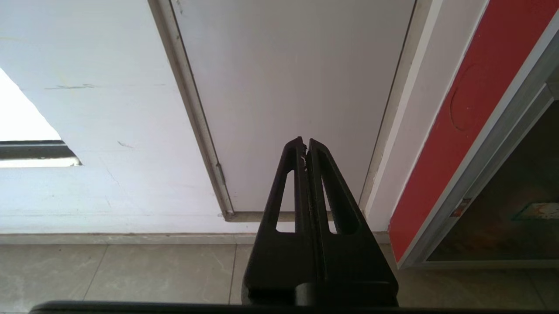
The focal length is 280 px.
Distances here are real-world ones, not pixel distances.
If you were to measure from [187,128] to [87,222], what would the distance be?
77.0 centimetres

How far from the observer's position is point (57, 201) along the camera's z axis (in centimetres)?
109.3

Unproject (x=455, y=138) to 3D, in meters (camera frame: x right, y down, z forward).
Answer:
(0.413, -0.048, 0.667)

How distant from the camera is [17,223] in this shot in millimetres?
1227

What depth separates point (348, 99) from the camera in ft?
2.51

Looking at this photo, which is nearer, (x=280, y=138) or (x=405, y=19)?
(x=405, y=19)

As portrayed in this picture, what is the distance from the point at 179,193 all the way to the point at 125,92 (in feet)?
1.43

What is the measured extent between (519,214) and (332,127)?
559mm

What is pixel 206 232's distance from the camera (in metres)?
1.24

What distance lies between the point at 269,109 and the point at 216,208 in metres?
0.50

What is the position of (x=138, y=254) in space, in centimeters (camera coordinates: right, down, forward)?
(-63.6, 43.3, 127.0)

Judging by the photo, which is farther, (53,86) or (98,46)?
(53,86)

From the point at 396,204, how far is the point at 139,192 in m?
0.94

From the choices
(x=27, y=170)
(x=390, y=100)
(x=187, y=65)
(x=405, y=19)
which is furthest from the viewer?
(x=27, y=170)

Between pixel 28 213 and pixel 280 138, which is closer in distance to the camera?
pixel 280 138

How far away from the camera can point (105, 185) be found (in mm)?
1009

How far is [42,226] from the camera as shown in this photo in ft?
4.07

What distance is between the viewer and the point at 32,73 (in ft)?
2.25

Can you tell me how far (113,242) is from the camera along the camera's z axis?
4.241 ft

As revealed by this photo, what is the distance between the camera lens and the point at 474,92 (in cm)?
59.7

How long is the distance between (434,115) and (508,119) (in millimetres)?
228

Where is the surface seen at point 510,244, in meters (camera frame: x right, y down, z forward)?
(0.732, 0.276, 0.893)

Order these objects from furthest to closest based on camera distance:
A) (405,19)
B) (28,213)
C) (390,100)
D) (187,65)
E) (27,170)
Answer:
(28,213) > (27,170) > (390,100) > (187,65) > (405,19)
